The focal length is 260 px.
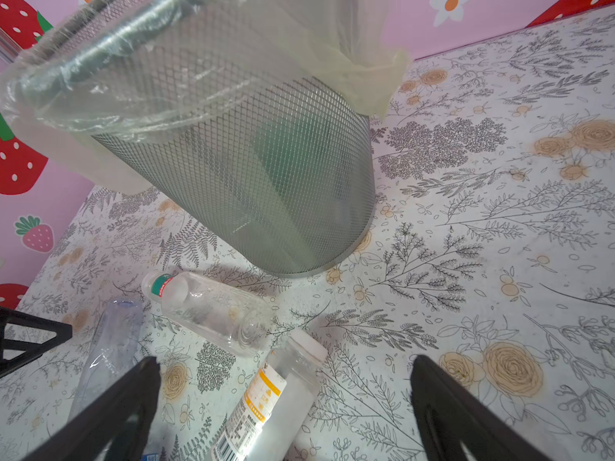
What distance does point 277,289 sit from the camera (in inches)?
13.61

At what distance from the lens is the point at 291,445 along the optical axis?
0.257 meters

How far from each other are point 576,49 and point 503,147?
0.616ft

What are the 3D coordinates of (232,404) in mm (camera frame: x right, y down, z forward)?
(-87, 185, 291)

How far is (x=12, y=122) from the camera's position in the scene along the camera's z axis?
129mm

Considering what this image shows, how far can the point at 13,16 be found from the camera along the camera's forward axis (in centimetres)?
51.1

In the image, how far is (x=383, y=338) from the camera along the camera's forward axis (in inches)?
10.98

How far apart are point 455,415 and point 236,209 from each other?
0.176 meters

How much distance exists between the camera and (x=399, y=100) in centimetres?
45.0

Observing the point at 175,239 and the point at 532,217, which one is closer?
the point at 532,217

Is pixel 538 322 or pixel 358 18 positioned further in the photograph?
pixel 538 322

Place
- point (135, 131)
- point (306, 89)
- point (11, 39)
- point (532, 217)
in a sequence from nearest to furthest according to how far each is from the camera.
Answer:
point (135, 131)
point (306, 89)
point (532, 217)
point (11, 39)

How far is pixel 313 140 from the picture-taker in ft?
0.610

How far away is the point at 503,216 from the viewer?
11.96 inches

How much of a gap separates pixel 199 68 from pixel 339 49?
0.266ft

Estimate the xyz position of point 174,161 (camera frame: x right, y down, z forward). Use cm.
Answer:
(-8.4, -4.0, 15.5)

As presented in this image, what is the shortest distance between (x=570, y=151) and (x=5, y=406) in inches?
34.50
